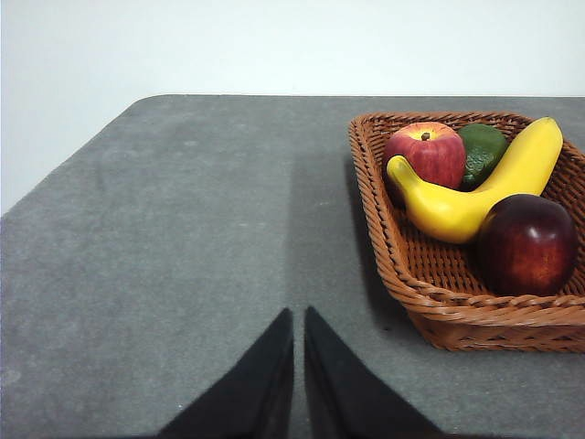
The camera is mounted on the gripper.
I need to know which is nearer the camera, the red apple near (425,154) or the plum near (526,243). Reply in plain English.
The plum, I think.
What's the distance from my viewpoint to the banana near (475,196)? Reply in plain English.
Maybe 12.3 in.
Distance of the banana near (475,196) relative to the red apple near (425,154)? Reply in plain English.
~2.0 in
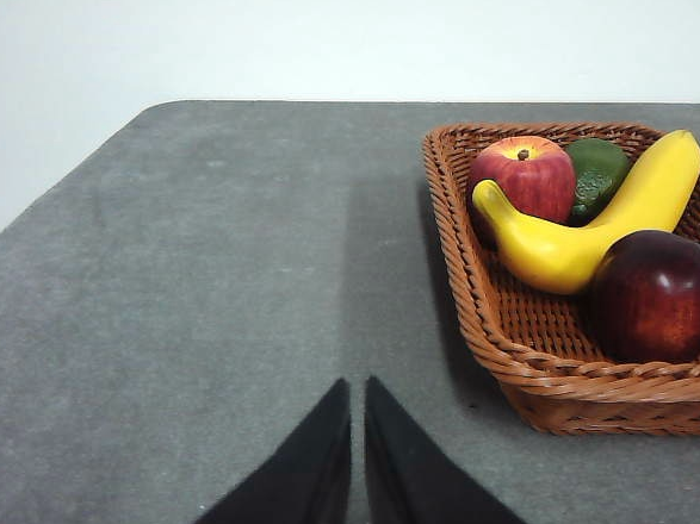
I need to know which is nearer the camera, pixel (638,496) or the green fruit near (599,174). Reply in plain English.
Pixel (638,496), I think.
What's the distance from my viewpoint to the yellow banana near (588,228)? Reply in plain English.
Maybe 12.5 in.
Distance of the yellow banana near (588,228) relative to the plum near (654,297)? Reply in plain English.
~2.8 in
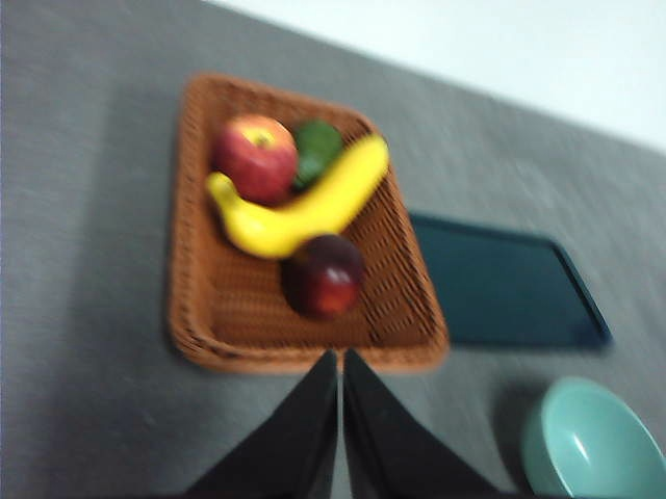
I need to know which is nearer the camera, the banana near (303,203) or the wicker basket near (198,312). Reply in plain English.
The wicker basket, I think.
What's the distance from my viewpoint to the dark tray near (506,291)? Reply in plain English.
Maybe 19.9 in.
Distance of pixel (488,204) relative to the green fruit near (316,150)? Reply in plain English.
~11.0 in
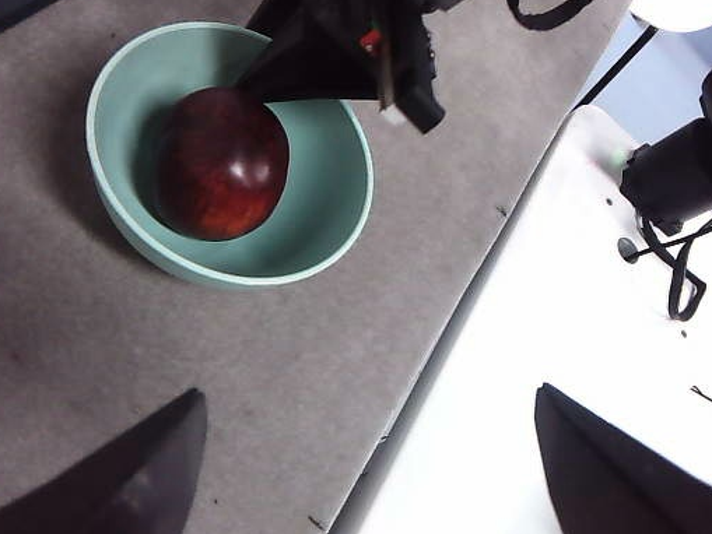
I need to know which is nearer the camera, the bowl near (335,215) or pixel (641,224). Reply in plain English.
The bowl near (335,215), I think.
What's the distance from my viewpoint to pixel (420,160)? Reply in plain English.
Maybe 15.1 in.
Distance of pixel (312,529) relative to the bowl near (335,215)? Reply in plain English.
~5.5 in
